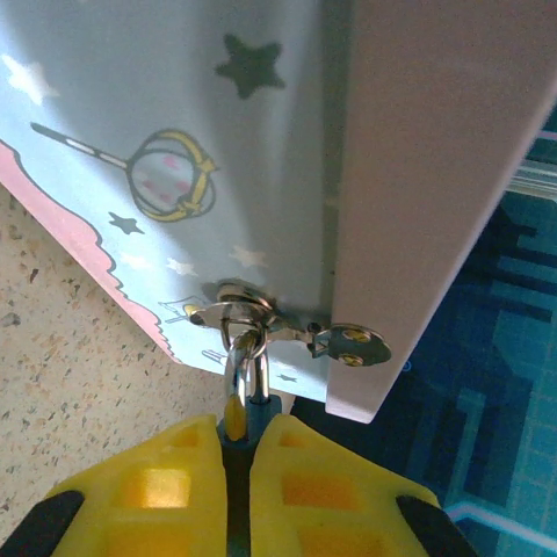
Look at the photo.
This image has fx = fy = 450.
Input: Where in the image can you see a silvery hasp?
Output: column 244, row 304
